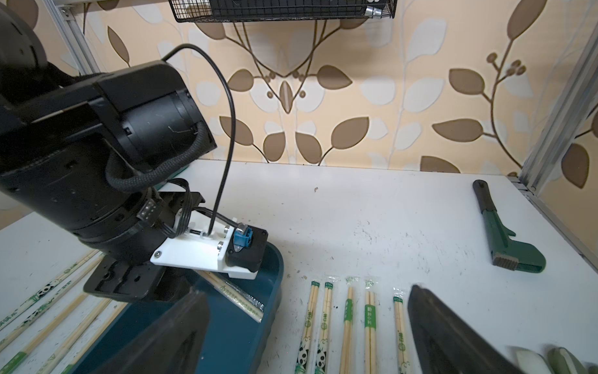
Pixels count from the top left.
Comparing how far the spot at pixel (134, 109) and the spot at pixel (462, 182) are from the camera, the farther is the spot at pixel (462, 182).
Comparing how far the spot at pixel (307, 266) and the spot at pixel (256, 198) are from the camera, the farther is the spot at pixel (256, 198).
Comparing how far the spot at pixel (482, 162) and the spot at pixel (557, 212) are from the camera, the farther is the spot at pixel (482, 162).
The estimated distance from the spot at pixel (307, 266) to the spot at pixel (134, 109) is 299 millimeters.
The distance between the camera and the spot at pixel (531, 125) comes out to 454 millimeters.
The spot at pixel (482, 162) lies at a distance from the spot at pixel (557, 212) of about 159 millimeters.
